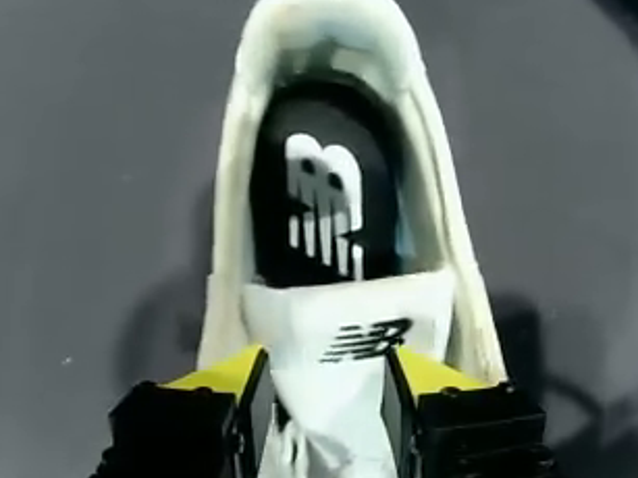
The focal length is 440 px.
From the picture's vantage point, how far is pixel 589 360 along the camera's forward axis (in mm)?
215

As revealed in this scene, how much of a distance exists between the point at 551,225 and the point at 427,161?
0.130 metres

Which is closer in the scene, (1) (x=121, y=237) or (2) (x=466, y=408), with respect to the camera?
(2) (x=466, y=408)

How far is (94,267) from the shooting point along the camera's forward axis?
8.36 inches

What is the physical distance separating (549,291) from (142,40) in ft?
0.873

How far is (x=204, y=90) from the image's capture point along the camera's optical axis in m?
0.215

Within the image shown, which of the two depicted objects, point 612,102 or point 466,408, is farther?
point 612,102

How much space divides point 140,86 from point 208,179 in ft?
0.220

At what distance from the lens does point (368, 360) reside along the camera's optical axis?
0.376 ft

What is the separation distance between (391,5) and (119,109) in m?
0.173

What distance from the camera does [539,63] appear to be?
21.8 centimetres

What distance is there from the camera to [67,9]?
214mm

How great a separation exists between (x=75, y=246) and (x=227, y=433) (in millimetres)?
175

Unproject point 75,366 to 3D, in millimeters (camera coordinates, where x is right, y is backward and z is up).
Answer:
(-134, -211, -75)

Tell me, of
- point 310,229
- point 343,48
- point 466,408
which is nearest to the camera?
point 466,408

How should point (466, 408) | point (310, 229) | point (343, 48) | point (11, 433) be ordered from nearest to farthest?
point (466, 408) → point (343, 48) → point (310, 229) → point (11, 433)

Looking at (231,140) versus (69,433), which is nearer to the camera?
(231,140)

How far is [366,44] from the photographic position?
4.35 inches

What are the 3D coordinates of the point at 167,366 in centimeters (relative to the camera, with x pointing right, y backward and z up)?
(-7.8, -21.2, -6.8)

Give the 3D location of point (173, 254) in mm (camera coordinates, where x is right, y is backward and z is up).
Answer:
(-73, -213, -9)

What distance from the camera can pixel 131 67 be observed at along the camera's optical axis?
215 mm

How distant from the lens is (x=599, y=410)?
21.5 cm

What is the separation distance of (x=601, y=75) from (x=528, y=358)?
0.579 feet
